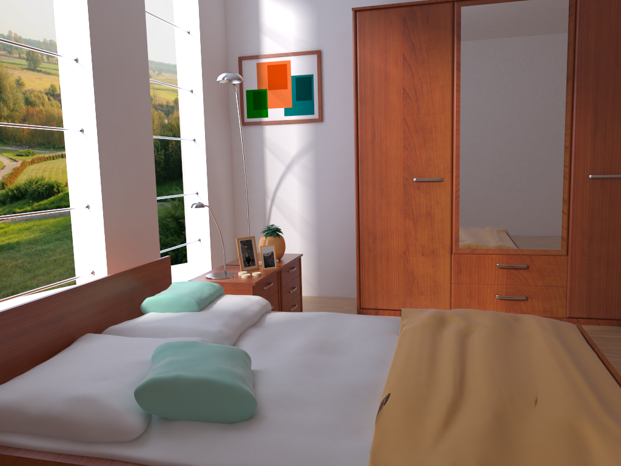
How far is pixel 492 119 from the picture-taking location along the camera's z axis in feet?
10.7

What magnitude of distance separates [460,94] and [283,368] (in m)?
2.20

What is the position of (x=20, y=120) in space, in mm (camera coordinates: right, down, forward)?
(-2435, -944, 4514)

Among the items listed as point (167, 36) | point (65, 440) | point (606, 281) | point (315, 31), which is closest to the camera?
point (65, 440)

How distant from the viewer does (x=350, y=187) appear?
158 inches

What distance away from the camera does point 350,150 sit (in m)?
3.98

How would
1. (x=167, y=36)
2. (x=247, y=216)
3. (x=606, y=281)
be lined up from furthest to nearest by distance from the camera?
1. (x=167, y=36)
2. (x=247, y=216)
3. (x=606, y=281)

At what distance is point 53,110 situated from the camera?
4.76 m

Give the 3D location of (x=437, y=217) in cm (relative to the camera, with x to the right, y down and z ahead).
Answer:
(81, -10, 343)

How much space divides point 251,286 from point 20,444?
1.41 metres

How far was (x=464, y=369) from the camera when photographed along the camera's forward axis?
5.82 feet

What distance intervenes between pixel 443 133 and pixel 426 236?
2.16ft

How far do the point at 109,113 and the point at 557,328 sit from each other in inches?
91.3

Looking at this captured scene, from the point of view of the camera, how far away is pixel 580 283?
3.27 metres

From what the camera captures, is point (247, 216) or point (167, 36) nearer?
point (247, 216)

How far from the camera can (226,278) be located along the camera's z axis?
2.85 meters

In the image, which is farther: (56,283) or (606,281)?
(606,281)

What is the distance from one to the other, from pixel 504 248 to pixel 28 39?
4167 millimetres

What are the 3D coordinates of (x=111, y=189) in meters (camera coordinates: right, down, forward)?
(-1.01, -0.22, 2.74)

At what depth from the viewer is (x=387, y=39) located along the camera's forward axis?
11.1 feet

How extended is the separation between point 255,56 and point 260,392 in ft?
9.96

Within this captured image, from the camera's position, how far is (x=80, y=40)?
2.58 metres

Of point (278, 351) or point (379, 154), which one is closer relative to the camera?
point (278, 351)
